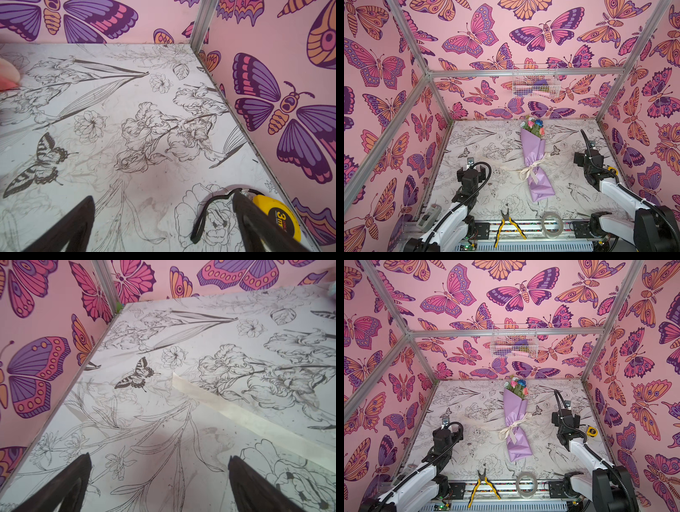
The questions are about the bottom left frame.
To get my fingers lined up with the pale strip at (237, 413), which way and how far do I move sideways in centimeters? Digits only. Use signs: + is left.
-11.6
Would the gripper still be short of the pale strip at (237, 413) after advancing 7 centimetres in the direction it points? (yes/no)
yes
